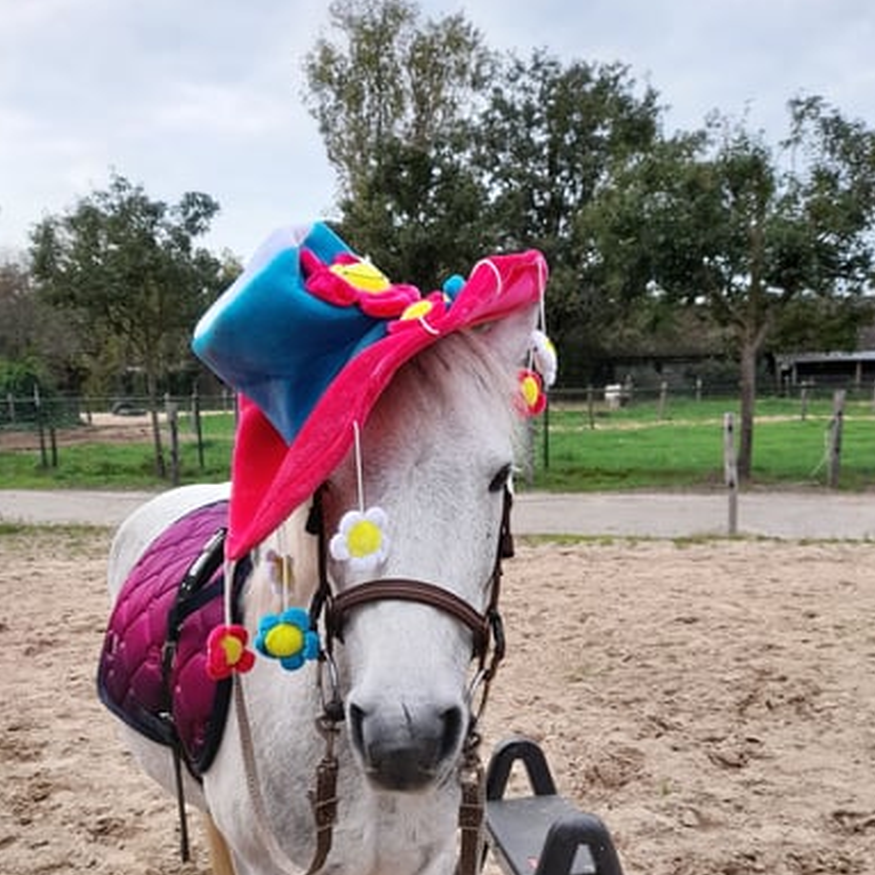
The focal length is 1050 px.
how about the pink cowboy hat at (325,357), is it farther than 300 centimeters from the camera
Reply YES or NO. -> NO
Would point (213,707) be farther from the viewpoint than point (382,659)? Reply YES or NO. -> YES
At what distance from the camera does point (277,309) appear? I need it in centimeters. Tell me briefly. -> It's 107.5 centimeters away.
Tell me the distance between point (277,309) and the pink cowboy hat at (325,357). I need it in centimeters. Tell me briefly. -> Approximately 7.0 centimeters.
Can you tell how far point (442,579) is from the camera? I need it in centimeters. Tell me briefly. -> That's 100.6 centimeters.
